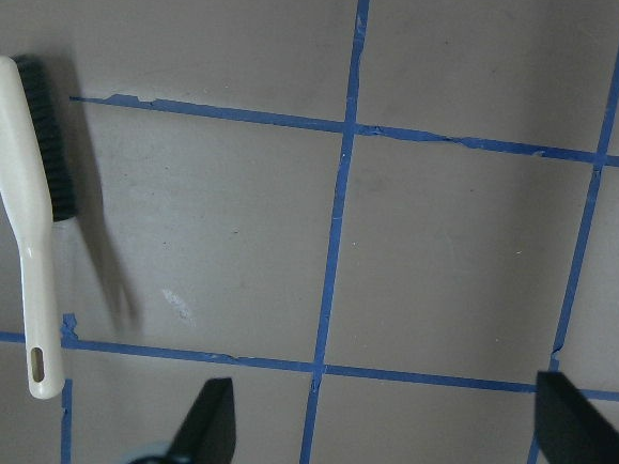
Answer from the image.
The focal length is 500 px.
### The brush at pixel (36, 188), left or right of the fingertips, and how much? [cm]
26.6cm left

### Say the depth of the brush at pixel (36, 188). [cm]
40.9cm

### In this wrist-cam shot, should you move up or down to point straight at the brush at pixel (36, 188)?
up

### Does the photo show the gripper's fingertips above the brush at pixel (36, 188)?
no

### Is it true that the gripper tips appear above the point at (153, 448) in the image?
yes

